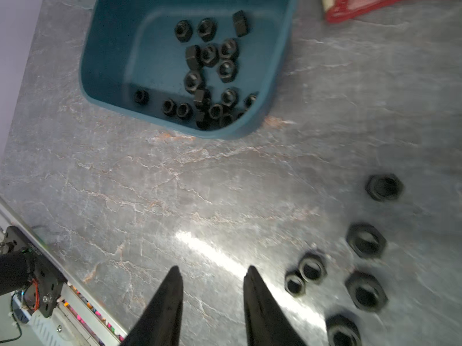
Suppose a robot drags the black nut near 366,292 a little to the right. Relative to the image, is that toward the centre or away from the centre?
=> Away from the centre.
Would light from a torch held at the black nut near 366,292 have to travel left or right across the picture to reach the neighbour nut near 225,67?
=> Left.
